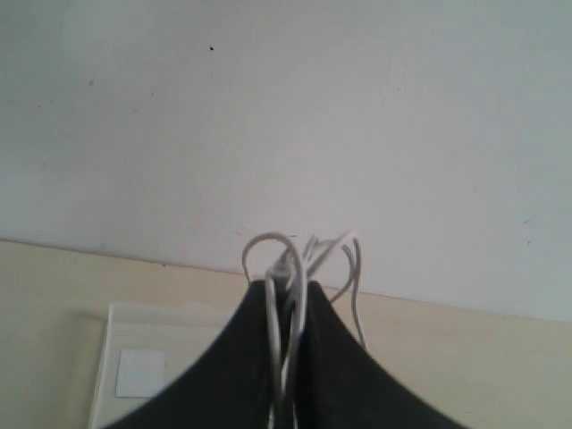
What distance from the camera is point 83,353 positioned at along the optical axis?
0.253 m

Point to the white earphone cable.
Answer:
(286, 261)

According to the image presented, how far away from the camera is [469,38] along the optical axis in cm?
28.9

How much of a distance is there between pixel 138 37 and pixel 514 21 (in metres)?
0.237

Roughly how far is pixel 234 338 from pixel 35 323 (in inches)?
8.95

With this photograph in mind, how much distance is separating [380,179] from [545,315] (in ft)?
0.823

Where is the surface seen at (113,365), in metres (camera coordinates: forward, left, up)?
(0.250, 0.096, -0.097)

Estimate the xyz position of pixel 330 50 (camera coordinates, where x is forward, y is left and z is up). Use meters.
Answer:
(0.279, -0.029, 0.091)

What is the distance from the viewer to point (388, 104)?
303mm

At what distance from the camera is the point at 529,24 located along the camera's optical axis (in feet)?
0.952

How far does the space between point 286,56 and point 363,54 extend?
0.164ft

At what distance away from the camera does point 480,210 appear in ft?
1.187

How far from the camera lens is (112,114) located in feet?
0.911

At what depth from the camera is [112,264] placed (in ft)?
1.059

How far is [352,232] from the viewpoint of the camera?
13.78 inches

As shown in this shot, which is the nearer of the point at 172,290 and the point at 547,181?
the point at 172,290

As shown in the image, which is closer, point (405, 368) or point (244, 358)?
point (244, 358)

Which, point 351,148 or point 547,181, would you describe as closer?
point 351,148
